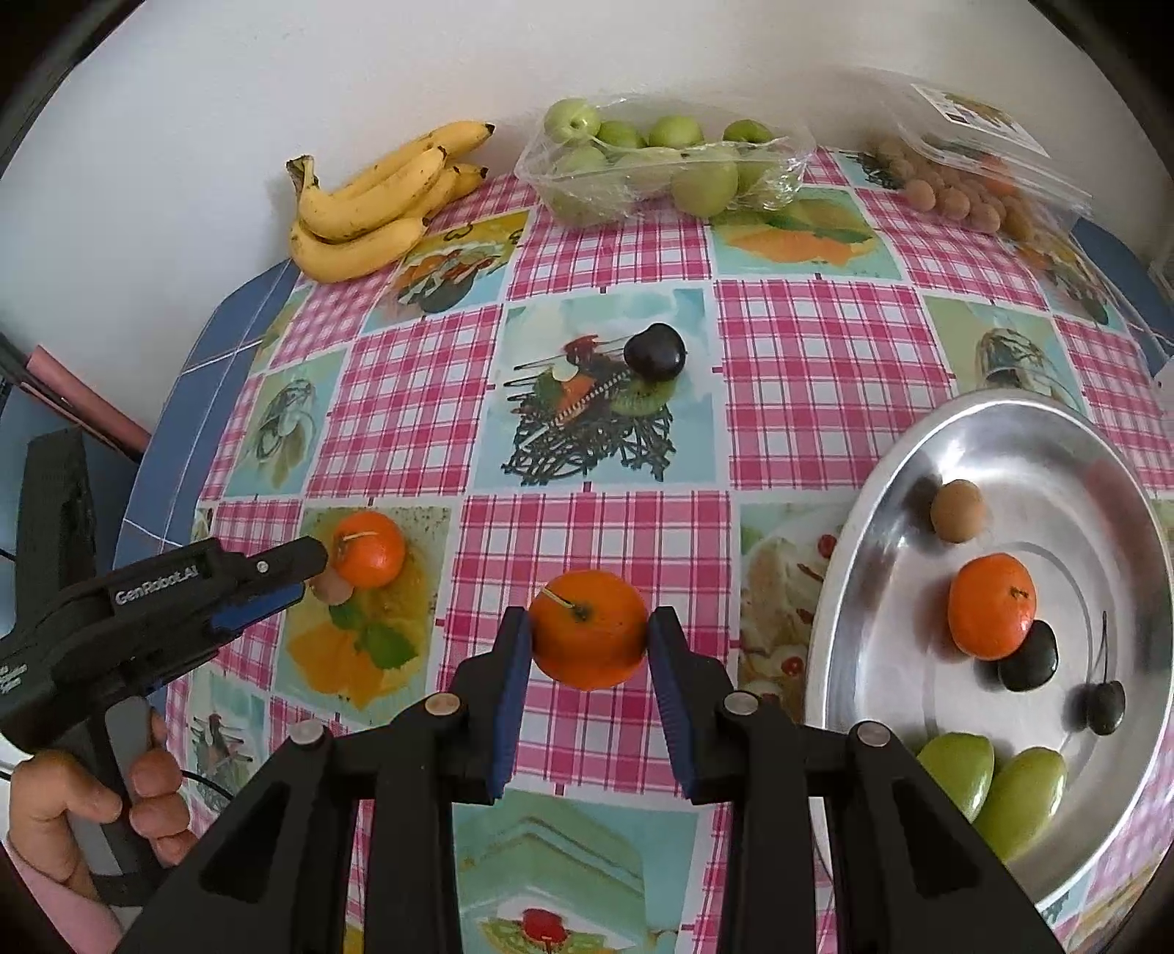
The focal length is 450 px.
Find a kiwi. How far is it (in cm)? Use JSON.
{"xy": [642, 398], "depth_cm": 21.0}
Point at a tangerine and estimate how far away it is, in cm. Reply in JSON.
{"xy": [588, 617], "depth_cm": 11.9}
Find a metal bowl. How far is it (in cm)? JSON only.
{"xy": [890, 647], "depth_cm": 14.0}
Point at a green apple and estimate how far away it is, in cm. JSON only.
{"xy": [670, 130], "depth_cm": 24.2}
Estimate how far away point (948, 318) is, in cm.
17.6
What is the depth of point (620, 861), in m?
0.14
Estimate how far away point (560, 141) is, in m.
0.25
